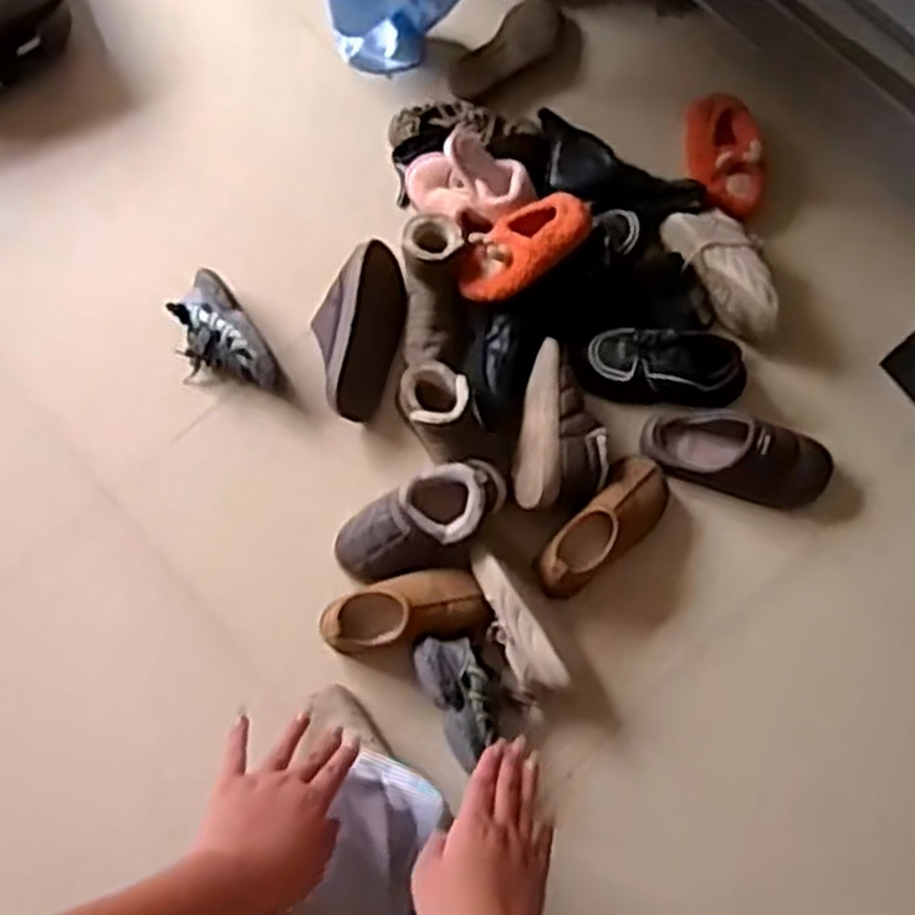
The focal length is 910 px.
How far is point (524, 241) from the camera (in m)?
1.407
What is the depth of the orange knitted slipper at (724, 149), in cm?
160.0
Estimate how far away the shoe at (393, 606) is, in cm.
135.5
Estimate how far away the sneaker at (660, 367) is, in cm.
146.1
